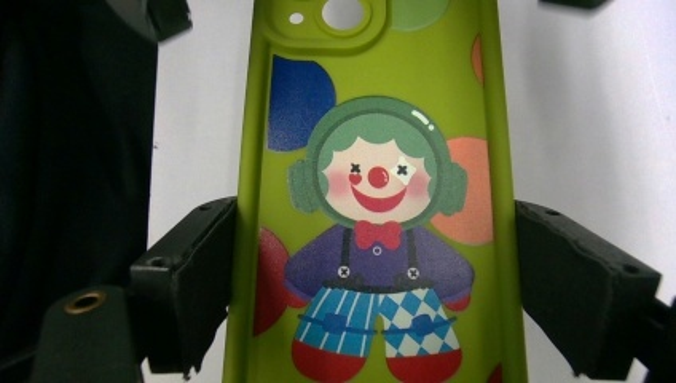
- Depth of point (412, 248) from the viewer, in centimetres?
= 8.1
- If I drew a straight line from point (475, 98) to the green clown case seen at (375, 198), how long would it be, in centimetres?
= 3.7
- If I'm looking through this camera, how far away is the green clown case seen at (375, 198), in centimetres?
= 8.3
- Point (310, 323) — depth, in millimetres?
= 77
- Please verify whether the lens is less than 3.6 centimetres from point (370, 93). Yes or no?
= no
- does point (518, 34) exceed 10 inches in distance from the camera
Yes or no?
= no
